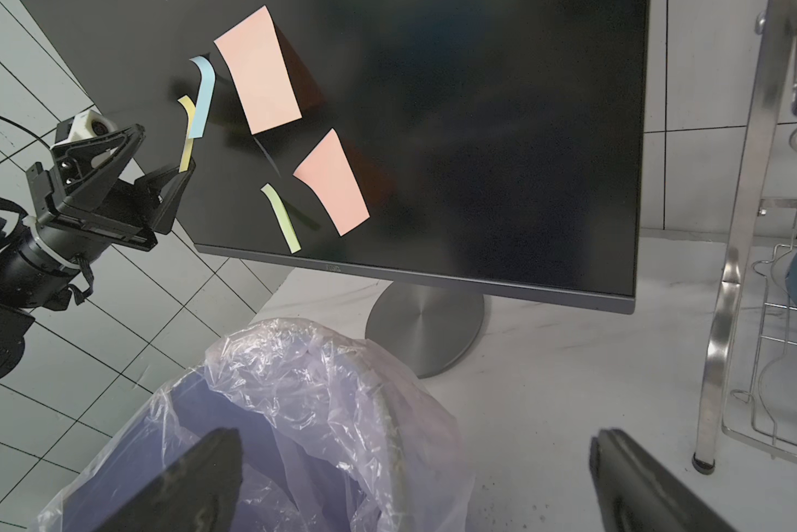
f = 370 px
Question: vertical distance from gripper axis to the black monitor located at (x=463, y=27) (end-effector frame)?
a) 3.7 inches up b) 3.7 inches down
Answer: a)

Question: What's the spacing between the jaw tips and the sticky note located at (x=324, y=171)?
a) 11.3 inches b) 22.8 inches
Answer: a)

Question: how far is the black monitor located at (x=463, y=27) off the gripper centerline, left or right?
a) 1.0 inches right b) 1.0 inches left
Answer: a)

Question: Quick check: fingertips to the black monitor located at (x=463, y=27), along the approach axis, how far?
a) 1.8 inches b) 0.9 inches c) 7.3 inches d) 3.6 inches
Answer: c)

